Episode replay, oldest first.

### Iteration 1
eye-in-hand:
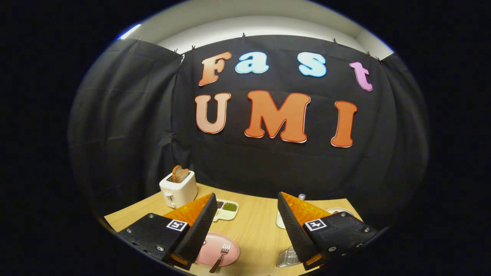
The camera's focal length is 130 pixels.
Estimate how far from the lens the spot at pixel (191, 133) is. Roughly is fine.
94 cm

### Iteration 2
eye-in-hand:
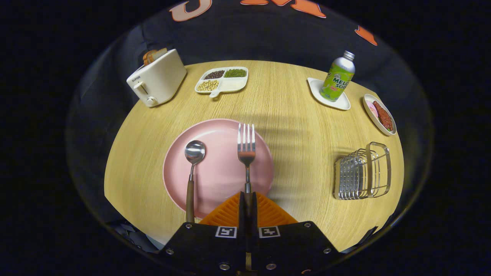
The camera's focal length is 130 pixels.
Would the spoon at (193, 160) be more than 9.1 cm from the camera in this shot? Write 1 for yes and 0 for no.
1
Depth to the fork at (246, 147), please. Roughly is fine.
18 cm
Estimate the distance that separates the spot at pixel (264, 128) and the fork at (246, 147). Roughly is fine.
11 cm
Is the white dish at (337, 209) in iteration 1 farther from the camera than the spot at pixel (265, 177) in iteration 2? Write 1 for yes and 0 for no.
1

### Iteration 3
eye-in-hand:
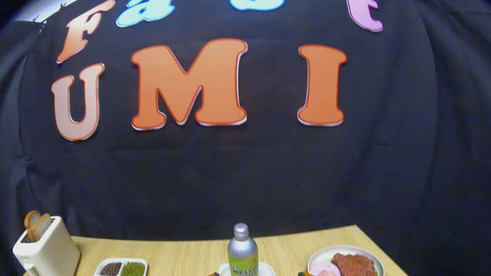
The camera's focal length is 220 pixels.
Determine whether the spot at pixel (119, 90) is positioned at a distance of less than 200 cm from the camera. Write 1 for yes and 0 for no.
1
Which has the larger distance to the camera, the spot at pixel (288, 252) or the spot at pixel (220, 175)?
The spot at pixel (220, 175)
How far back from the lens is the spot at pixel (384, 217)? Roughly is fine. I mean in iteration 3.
68 cm
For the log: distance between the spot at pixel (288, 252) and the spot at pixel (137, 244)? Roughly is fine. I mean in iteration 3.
50 cm
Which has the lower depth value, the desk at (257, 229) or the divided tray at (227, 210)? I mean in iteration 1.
The desk
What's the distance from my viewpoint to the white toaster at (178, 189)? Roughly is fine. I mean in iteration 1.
44 cm
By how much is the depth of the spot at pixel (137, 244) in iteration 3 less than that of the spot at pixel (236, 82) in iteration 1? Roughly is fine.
15 cm
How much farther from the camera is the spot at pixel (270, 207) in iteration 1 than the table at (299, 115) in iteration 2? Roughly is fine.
30 cm
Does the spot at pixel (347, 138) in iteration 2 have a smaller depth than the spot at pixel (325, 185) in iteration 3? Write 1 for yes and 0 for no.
1
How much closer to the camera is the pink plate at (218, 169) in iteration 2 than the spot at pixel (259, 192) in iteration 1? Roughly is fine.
60 cm
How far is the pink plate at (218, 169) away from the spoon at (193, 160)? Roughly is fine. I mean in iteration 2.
5 cm
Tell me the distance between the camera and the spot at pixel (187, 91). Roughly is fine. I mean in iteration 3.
67 cm
